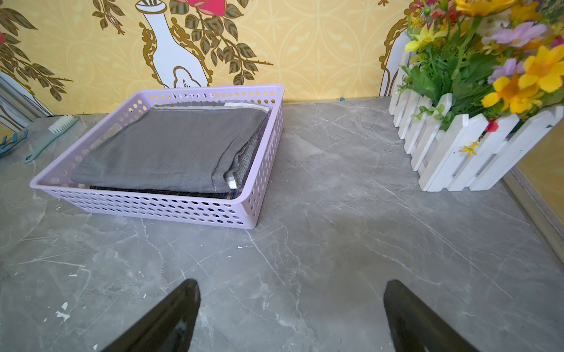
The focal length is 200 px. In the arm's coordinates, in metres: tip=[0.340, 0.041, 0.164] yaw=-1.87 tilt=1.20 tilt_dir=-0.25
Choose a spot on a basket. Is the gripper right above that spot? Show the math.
Basket: pixel (232, 213)
Going straight down, the gripper lands at: (302, 333)
Offset right in the image ≈ -0.082 m
Offset up in the image ≈ 0.111 m
Image right, in the arm's axes = (cos(yaw), sin(yaw)) = (cos(-1.87), sin(-1.87)) = (-0.295, -0.956)
Image up, in the arm's axes = (-sin(yaw), cos(yaw)) = (0.956, -0.295)
Move = offset right × image right + offset up × image up = -0.082 × (-0.295, -0.956) + 0.111 × (0.956, -0.295) = (0.130, 0.046) m
New position = tip + move = (0.340, 0.041) + (0.130, 0.046) = (0.470, 0.087) m
Length of the move = √(0.130² + 0.046²) = 0.138 m
Lined up (within 0.02 m)? 0.138 ≥ 0.02, so no
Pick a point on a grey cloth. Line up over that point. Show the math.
Grey cloth: pixel (175, 150)
Going straight down, the gripper lands at: (302, 333)
Offset right in the image ≈ -0.200 m
Offset up in the image ≈ 0.224 m
Image right, in the arm's axes = (cos(yaw), sin(yaw)) = (cos(-1.87), sin(-1.87)) = (-0.295, -0.956)
Image up, in the arm's axes = (-sin(yaw), cos(yaw)) = (0.956, -0.295)
Move = offset right × image right + offset up × image up = -0.200 × (-0.295, -0.956) + 0.224 × (0.956, -0.295) = (0.273, 0.125) m
New position = tip + move = (0.340, 0.041) + (0.273, 0.125) = (0.613, 0.166) m
Length of the move = √(0.273² + 0.125²) = 0.300 m
Already lined up (within 0.02 m)? 0.300 ≥ 0.02, so no
